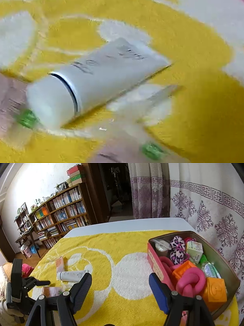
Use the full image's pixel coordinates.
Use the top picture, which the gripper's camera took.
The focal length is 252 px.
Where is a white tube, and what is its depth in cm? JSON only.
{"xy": [97, 80], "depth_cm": 13.8}
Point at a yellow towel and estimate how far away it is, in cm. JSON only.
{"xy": [216, 117], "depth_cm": 14.6}
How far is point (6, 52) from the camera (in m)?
0.18
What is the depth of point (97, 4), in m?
0.22
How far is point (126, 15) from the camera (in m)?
0.21
